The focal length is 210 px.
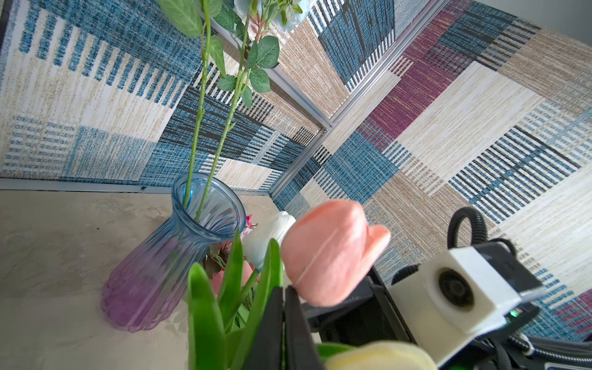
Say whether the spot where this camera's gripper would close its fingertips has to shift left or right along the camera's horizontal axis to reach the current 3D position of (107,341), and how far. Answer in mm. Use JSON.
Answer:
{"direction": "left", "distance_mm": 236}

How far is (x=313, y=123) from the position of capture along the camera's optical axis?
795 millimetres

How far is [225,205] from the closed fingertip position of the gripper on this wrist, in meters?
0.217

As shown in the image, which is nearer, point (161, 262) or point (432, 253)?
point (161, 262)

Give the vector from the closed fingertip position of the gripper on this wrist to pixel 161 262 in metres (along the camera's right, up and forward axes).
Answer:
(-0.158, -0.048, 0.166)

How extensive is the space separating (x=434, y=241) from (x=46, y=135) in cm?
93.5

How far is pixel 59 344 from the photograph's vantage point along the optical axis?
0.244 meters

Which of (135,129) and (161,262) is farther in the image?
(135,129)

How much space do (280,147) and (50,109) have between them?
582mm

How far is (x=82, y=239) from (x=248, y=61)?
0.372 metres

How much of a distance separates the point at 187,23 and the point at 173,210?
180 mm

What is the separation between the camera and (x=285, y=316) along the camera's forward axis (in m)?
0.069

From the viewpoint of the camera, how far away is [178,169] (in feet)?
1.787

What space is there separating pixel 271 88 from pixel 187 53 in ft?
0.752

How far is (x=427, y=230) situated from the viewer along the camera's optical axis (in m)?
0.664

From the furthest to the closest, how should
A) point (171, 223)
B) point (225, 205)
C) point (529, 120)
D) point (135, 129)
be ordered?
point (529, 120) > point (135, 129) > point (225, 205) > point (171, 223)

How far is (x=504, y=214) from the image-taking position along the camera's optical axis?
0.572 metres

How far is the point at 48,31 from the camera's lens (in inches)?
9.99

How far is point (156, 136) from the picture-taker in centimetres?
44.0

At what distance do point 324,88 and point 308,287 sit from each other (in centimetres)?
68.7

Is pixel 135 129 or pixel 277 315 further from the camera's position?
pixel 135 129

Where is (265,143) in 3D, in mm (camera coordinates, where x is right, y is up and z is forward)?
(-71, 116, 716)

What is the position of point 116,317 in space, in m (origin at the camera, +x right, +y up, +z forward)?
(-0.230, -0.176, 0.281)

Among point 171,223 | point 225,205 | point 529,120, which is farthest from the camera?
point 529,120

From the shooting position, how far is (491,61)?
1.990 ft

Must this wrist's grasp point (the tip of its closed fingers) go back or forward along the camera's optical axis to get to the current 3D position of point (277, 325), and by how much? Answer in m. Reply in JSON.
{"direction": "back", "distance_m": 0.032}

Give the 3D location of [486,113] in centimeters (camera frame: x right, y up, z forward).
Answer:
(58.7, 18.1, 60.4)
